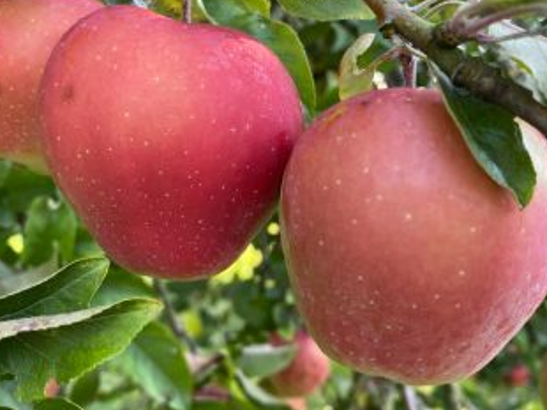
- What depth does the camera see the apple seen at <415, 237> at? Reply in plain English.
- The depth at the apple seen at <415, 237> is 39.5 cm.
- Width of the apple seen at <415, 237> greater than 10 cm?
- no
